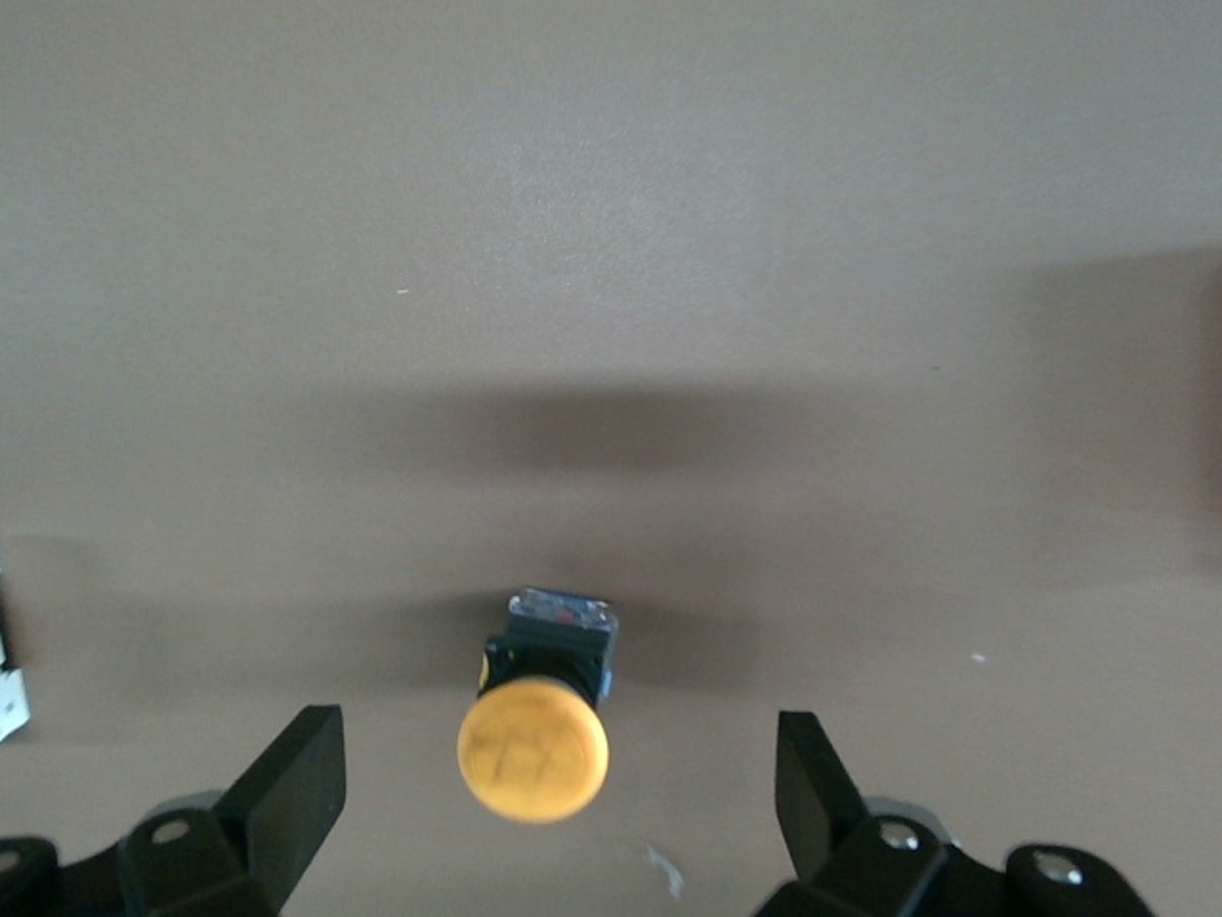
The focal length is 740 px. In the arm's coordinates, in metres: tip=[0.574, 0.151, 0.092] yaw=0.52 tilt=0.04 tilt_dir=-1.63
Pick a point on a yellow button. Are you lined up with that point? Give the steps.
Yellow button: at (531, 740)
Spot straight below the gripper: (585, 610)
Gap right in the image ≈ -0.012 m
Gap up in the image ≈ -0.014 m
Image right, in the arm's axes = (cos(yaw), sin(yaw)) = (cos(0.52), sin(0.52)) = (0.868, 0.497)
Image up, in the arm's axes = (-sin(yaw), cos(yaw)) = (-0.497, 0.868)
Move = gap right × image right + gap up × image up = -0.012 × (0.868, 0.497) + (-0.014) × (-0.497, 0.868) = (-0.003, -0.018) m
Goal = tip + move = (0.574, 0.151) + (-0.003, -0.018) = (0.571, 0.133) m
Distance to move = √((-0.003)² + (-0.018)²) = 0.018 m
Lined up (within 0.02 m)? 0.018 < 0.02, so yes
